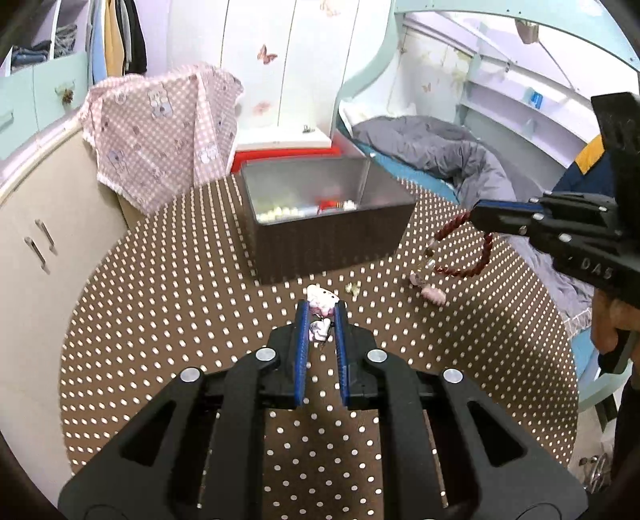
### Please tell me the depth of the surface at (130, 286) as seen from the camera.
17.7 cm

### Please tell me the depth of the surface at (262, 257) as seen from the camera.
18.0 cm

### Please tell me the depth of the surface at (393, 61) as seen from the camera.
131.4 cm

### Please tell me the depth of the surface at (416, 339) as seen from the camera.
18.2 cm

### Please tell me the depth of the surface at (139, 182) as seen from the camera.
73.8 cm

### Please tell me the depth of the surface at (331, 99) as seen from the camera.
145.3 cm

